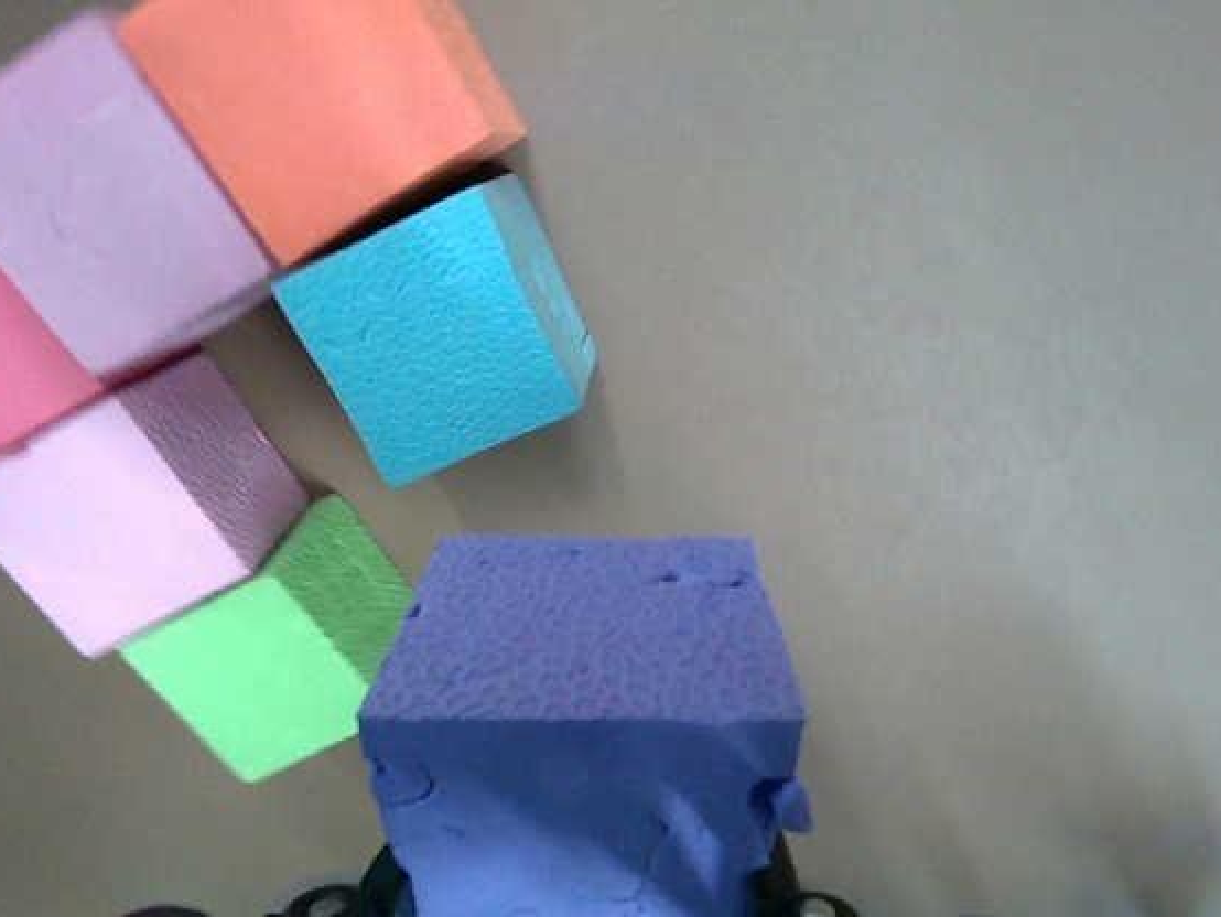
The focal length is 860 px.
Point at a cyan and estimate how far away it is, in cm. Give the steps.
Position in the image: (439, 329)
Edge pixels: (391, 225), (496, 444)
Span in pixels = sqrt((496 - 391)**2 + (444 - 225)**2) = 243 px
Real span ~ 5.8 cm
Distance from the camera = focal length * real span / span in pixels = 860 * 5.8 / 243 = 20.5 cm
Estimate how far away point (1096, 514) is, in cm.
29.2
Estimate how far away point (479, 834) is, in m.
0.120
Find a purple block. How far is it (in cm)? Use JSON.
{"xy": [576, 794], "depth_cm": 11.6}
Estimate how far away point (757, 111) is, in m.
0.241
